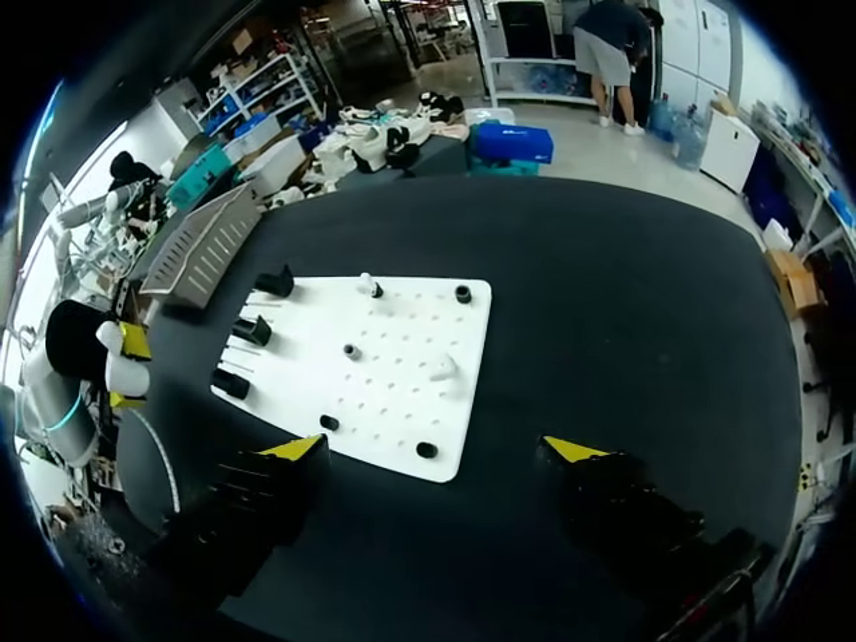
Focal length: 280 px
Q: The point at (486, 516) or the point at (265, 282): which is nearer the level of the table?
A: the point at (486, 516)
